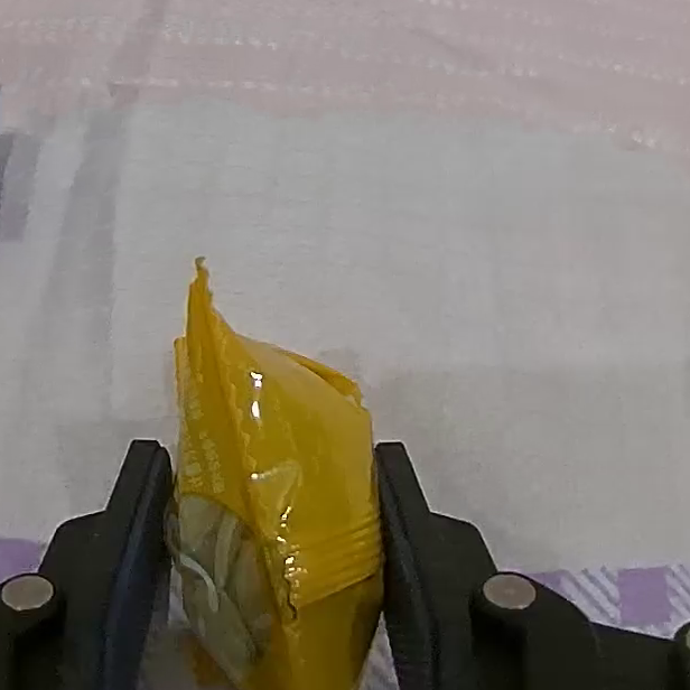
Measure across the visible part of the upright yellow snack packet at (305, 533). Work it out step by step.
Real size ≈ 3.0 cm
Edge pixels: (170, 533), (380, 533)
Size in pixels = 380 − 170 = 210 px
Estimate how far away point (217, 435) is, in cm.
9.3
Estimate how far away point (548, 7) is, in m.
0.224
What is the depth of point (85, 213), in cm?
16.7
